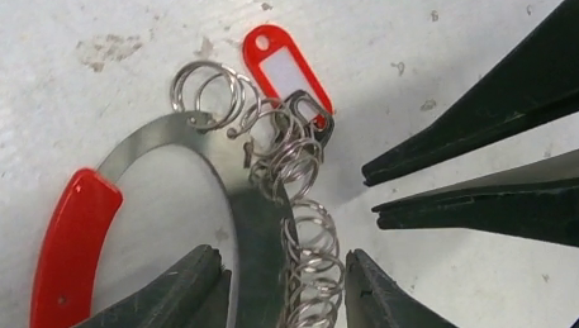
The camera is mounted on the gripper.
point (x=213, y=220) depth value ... 7.8 in
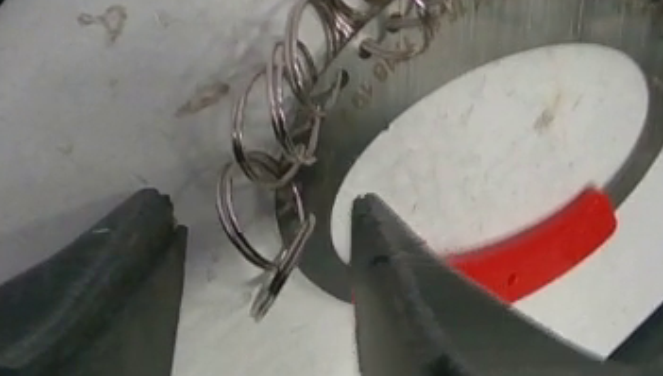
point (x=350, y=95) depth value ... 6.5 in
